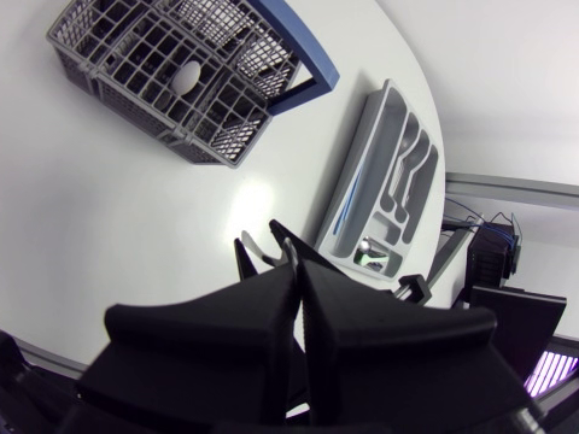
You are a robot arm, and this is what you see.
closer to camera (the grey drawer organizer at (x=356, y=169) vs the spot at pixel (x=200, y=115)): the spot at pixel (x=200, y=115)
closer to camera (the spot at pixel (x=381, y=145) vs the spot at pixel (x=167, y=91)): the spot at pixel (x=167, y=91)
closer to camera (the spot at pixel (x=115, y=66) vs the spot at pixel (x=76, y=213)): the spot at pixel (x=115, y=66)
